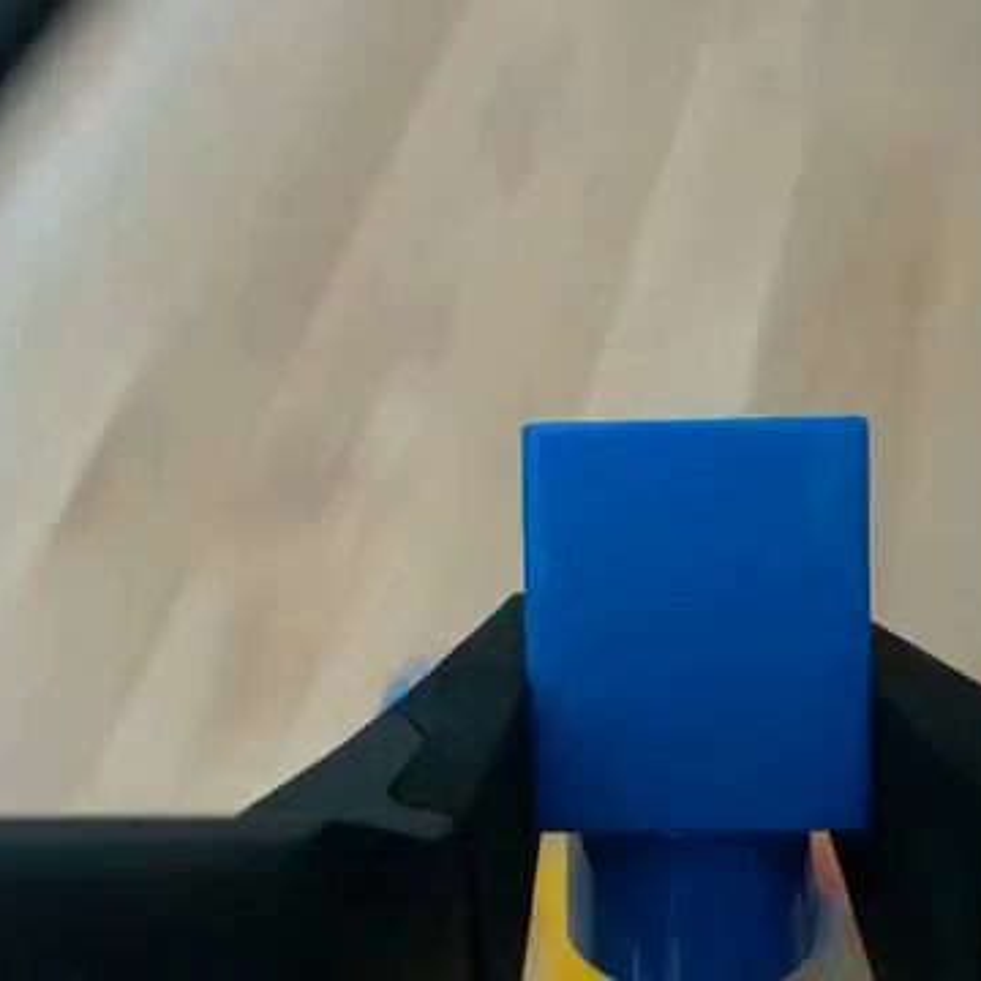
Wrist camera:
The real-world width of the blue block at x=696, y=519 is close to 0.03 metres.
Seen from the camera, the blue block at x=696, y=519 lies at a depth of 0.08 metres.
